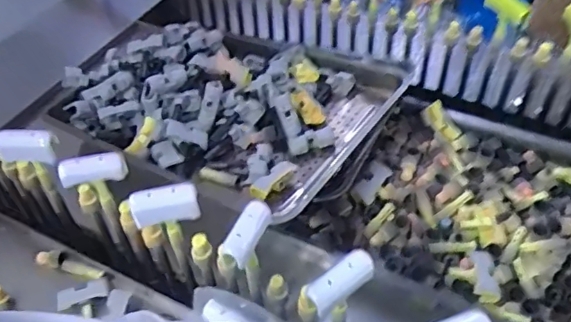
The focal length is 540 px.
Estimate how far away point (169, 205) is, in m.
0.63
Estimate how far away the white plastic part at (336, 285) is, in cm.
55.5
